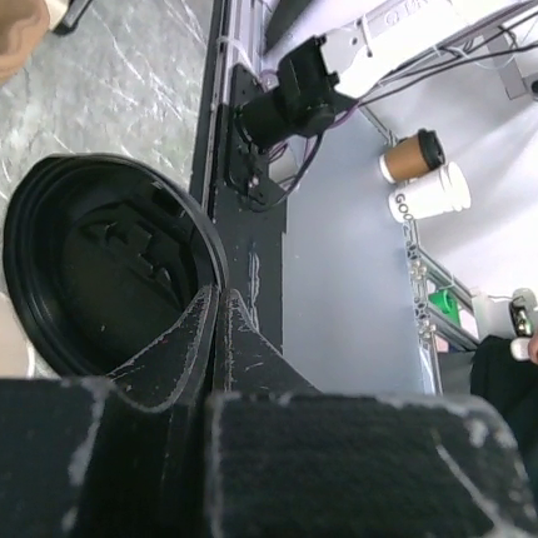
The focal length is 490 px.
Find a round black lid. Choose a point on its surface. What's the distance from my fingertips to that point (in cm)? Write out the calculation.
Where the fingertips would meet: at (221, 299), depth ≈ 14.9 cm
Round black lid: at (110, 249), depth ≈ 18.0 cm
Ahead = object depth - fingertip depth = 18.0 - 14.9 = 3.1 cm
Right of the fingertips ≈ -4.2 cm
Down from the fingertips ≈ -1.4 cm
Total distance = sqrt(ahead^2 + right^2 + down^2) = sqrt(3.1^2 + (-4.2)^2 + (-1.4)^2) = 5.4 cm
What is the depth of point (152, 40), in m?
0.55
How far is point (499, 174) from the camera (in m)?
1.29
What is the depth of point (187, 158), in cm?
52.6
